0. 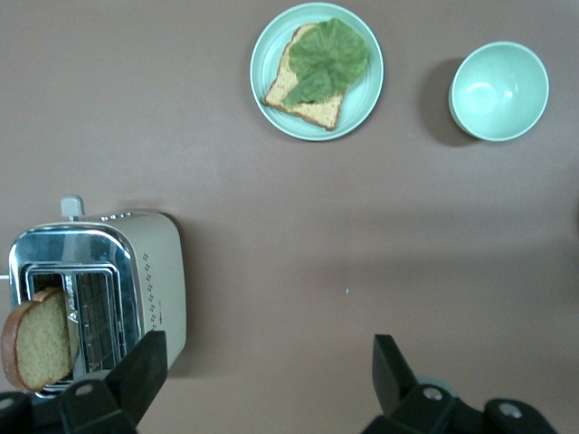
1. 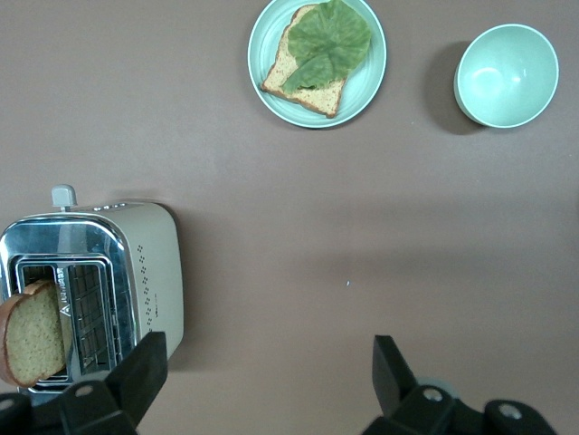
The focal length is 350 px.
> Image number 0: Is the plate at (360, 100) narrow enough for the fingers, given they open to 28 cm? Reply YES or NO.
YES
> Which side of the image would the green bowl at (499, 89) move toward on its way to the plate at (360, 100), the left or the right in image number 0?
Left
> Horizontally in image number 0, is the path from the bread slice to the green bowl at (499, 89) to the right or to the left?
Right
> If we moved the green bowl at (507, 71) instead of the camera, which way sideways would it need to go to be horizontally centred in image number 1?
Left
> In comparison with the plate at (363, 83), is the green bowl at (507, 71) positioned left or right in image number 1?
Right
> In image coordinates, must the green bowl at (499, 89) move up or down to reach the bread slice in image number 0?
Down
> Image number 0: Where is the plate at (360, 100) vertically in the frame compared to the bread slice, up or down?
Up
